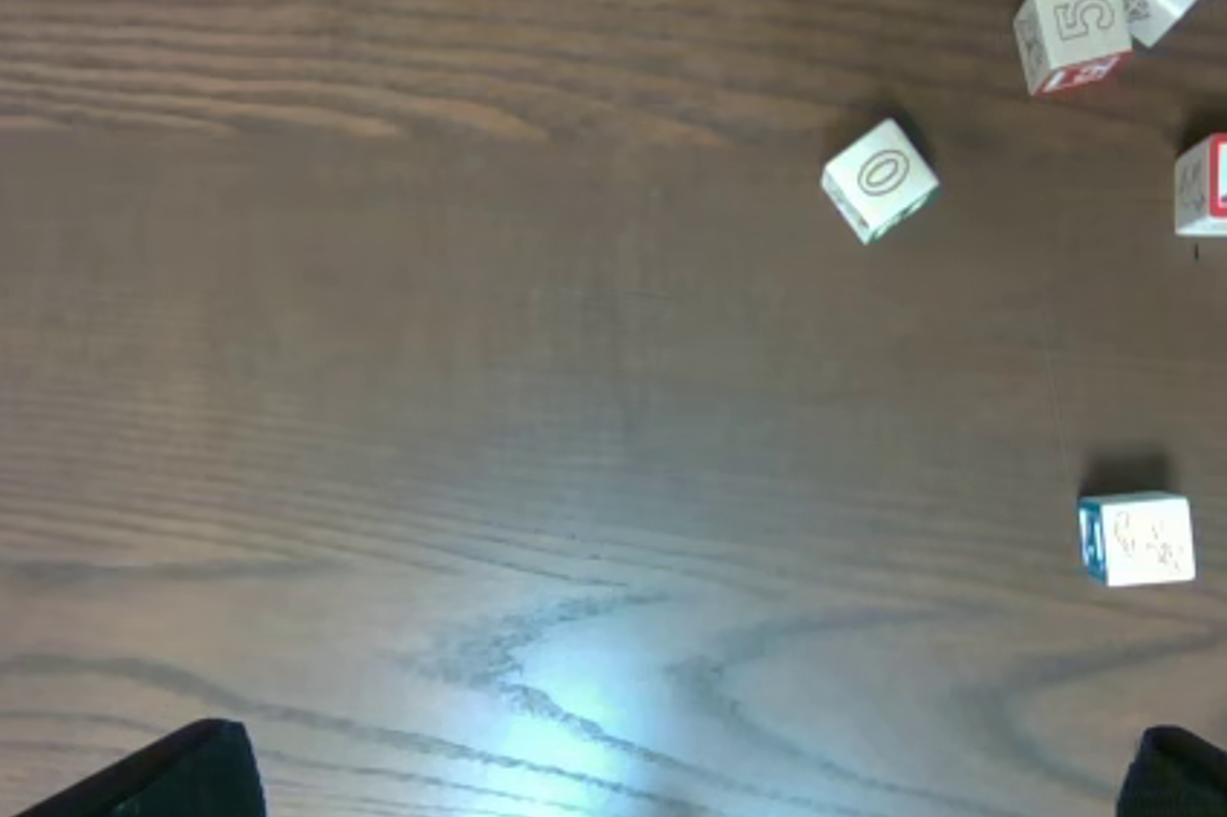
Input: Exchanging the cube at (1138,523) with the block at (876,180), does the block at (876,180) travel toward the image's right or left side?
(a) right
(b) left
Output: (a)
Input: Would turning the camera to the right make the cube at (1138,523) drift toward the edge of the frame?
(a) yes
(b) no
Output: (b)
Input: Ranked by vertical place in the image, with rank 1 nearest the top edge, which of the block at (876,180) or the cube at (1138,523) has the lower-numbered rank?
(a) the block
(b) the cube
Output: (a)
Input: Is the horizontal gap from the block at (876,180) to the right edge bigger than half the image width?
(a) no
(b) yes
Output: (a)
